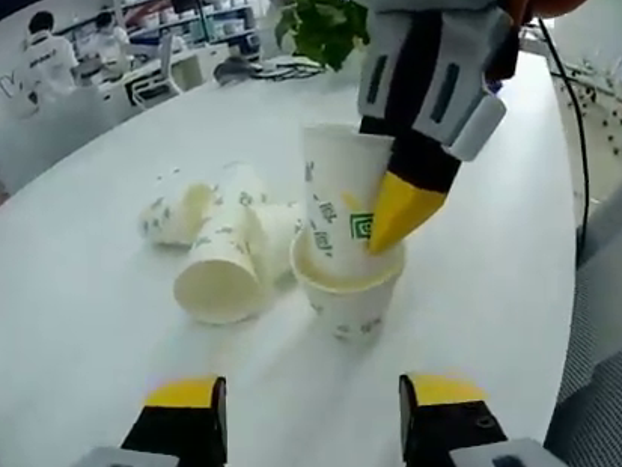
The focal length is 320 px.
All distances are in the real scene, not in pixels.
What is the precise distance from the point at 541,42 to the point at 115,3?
5.69 m

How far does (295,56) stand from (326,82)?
20.86 inches

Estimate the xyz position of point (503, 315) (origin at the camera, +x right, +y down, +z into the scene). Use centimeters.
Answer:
(17.0, 7.3, 23.7)

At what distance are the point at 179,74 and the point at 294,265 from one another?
3.25 metres

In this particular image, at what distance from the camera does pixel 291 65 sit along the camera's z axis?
42.28 inches

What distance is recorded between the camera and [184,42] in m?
3.46

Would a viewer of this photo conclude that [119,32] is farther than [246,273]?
Yes

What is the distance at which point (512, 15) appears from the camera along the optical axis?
9.0 cm

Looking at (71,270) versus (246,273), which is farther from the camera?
(71,270)

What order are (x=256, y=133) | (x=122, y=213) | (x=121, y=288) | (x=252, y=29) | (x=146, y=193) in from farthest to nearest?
(x=252, y=29) > (x=256, y=133) > (x=146, y=193) > (x=122, y=213) > (x=121, y=288)

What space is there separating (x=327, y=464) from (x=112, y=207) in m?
0.49

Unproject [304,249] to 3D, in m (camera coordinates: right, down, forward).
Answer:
(-0.004, 0.010, 0.201)

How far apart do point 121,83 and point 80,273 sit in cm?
262.1

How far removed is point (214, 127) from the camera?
0.66m

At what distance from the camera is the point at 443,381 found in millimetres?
93

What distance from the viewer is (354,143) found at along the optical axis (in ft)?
0.47

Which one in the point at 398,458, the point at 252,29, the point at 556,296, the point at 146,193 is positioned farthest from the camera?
the point at 252,29

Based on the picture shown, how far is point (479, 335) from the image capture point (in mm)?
229

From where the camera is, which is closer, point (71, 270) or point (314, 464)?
point (314, 464)

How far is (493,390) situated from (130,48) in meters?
4.08

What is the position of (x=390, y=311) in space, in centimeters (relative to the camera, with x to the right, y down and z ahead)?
(6.9, 6.7, 26.3)

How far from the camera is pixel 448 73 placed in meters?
0.11

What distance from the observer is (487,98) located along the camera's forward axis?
10.1 centimetres
